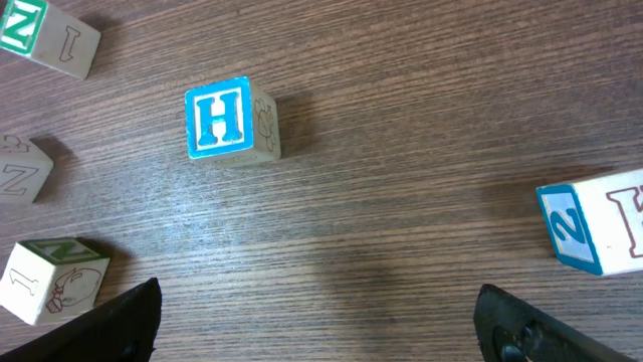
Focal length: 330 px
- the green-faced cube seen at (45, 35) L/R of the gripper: left
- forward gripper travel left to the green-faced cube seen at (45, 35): 11.0cm
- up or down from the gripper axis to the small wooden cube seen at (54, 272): down
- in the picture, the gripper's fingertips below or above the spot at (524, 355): above
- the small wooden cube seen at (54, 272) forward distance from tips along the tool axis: 4.5cm
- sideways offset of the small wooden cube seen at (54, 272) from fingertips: 12.2cm left
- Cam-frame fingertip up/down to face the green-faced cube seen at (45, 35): up
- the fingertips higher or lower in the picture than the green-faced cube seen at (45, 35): lower
